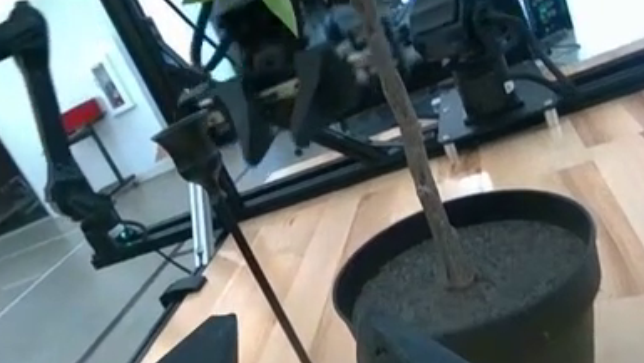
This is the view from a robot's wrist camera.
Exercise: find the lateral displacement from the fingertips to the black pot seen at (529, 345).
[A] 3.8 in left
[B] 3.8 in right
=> [B] 3.8 in right
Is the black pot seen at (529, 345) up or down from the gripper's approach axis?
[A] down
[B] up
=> [A] down
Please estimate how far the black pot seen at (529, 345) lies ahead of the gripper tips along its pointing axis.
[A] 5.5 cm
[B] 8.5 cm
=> [B] 8.5 cm
